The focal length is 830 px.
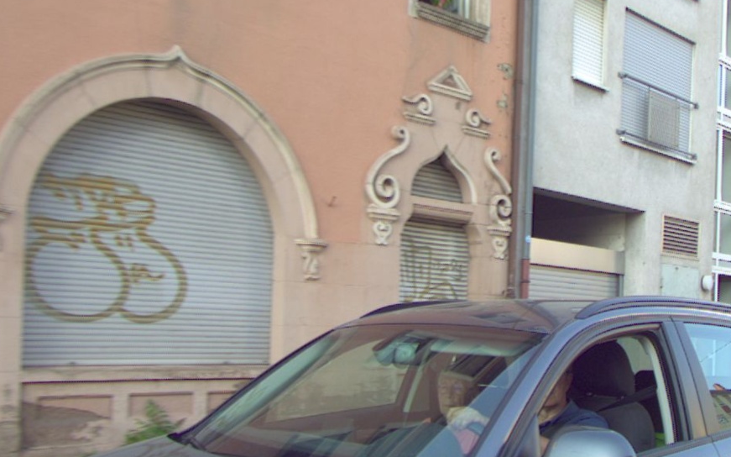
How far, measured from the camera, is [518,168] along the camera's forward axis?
11.0 meters

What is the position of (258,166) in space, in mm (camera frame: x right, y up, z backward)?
(-1104, 606, -8911)

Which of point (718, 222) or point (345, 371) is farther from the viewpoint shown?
point (718, 222)

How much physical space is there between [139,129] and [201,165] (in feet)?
2.24

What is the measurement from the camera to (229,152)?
8.85m

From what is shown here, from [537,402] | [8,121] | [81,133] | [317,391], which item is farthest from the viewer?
[81,133]

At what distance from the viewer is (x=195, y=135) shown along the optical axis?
863 cm

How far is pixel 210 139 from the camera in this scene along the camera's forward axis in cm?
873

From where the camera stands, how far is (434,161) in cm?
1060

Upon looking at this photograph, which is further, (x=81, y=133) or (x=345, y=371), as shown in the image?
(x=81, y=133)

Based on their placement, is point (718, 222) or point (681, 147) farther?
point (718, 222)

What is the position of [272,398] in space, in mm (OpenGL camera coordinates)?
(-382, -671, -3388)

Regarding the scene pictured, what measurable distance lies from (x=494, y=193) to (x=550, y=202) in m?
4.20

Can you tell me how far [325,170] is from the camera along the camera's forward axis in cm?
923

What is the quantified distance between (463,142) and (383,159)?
132 cm

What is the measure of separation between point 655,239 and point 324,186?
6.60 m

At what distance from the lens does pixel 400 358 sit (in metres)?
2.87

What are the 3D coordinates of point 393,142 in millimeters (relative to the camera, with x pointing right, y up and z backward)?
(330, 949, -9819)

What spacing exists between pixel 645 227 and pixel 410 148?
17.0 feet

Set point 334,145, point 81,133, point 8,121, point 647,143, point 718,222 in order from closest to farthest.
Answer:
1. point 8,121
2. point 81,133
3. point 334,145
4. point 647,143
5. point 718,222

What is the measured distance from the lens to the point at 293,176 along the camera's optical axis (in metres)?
8.99

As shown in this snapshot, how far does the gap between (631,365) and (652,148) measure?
11013 millimetres

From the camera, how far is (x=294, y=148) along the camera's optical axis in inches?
353
